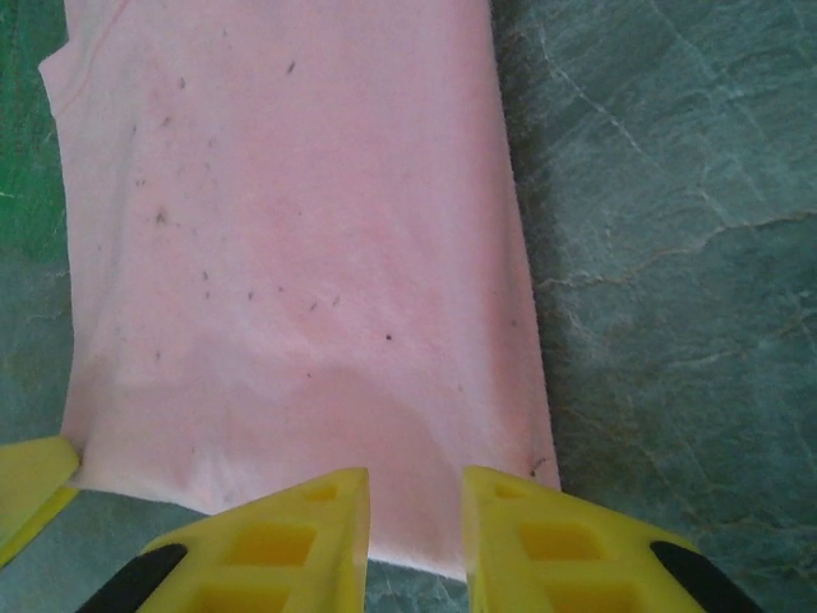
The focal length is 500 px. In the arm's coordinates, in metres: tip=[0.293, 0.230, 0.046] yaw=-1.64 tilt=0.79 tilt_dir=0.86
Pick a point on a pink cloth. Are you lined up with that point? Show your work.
Pink cloth: pixel (301, 284)
Spot straight below the gripper: (461, 468)
Offset right in the image ≈ -0.049 m
Offset up in the image ≈ 0.040 m
Image right, in the arm's axes = (cos(yaw), sin(yaw)) = (cos(-1.64), sin(-1.64)) = (-0.069, -0.998)
Image up, in the arm's axes = (-sin(yaw), cos(yaw)) = (0.998, -0.069)
Move = offset right × image right + offset up × image up = -0.049 × (-0.069, -0.998) + 0.040 × (0.998, -0.069) = (0.043, 0.046) m
Goal = tip + move = (0.293, 0.230) + (0.043, 0.046) = (0.336, 0.276) m
Length of the move = √(0.043² + 0.046²) = 0.063 m
Lined up (within 0.02 m)? 0.063 ≥ 0.02, so no
